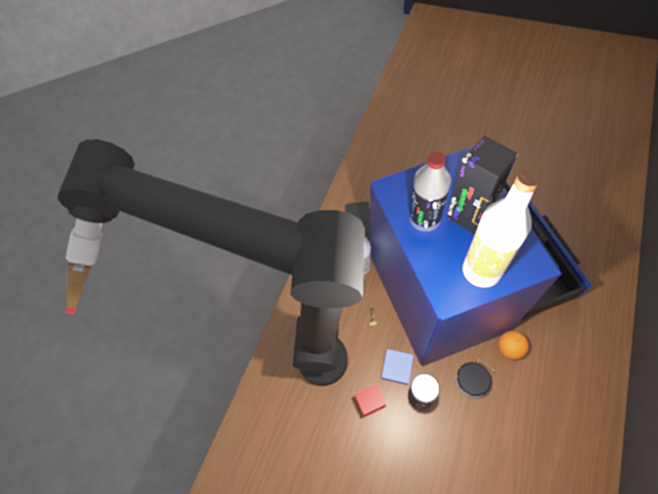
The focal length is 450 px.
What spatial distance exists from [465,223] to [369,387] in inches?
18.90

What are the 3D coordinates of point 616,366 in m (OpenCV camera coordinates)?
(0.733, 0.305, 1.139)

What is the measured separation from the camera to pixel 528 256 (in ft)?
2.933

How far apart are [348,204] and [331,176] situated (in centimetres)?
86.6

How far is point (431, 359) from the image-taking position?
1141 mm

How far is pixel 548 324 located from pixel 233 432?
87.9 cm

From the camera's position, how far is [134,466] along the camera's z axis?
170.4 centimetres

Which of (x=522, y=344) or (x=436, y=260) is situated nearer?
(x=436, y=260)

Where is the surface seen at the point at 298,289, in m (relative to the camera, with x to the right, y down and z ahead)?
(-0.042, 0.060, 0.623)

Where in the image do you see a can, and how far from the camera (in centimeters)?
(473, 380), 112.0 centimeters

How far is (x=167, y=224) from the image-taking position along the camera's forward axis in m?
0.744

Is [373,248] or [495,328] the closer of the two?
[495,328]

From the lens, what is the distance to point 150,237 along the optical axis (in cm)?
219.0

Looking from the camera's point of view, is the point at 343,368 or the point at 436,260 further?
the point at 343,368

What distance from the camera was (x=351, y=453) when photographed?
43.24 inches

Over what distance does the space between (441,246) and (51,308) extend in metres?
1.906

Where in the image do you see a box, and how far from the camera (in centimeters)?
(397, 366), 116.4 centimeters

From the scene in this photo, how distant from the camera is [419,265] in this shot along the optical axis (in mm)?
906

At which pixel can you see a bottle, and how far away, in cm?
(430, 193), 82.3 cm

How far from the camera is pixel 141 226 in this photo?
2224 mm
